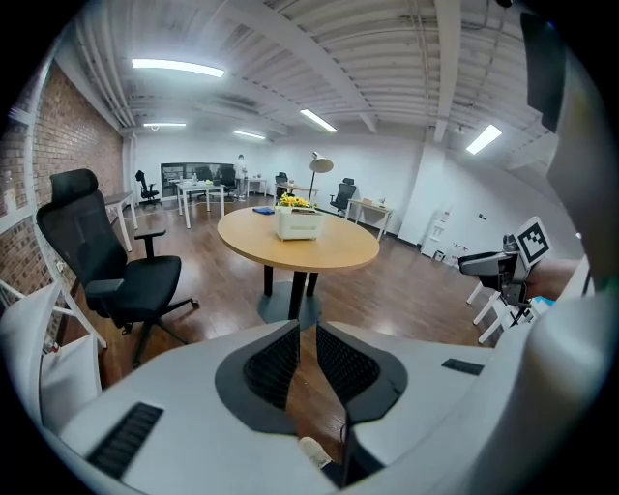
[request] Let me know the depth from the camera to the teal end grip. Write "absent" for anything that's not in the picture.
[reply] absent
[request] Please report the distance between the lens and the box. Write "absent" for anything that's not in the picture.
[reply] approximately 0.60 m
